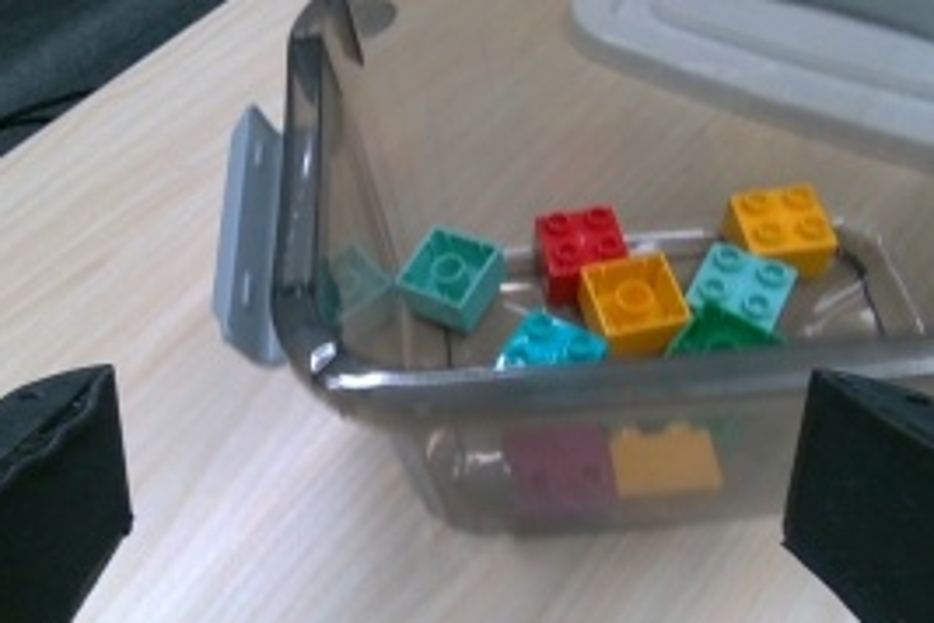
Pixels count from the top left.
Question: If I put my fingers on the left side of the teal block at pixel (453, 274), from the camera's view, are they between the teal block at pixel (453, 274) and the orange block at pixel (778, 225)?
Answer: no

Question: Suppose the teal block at pixel (453, 274) and the orange block at pixel (778, 225) trade spots. Would the teal block at pixel (453, 274) then be the one farther left in the image?
Answer: no

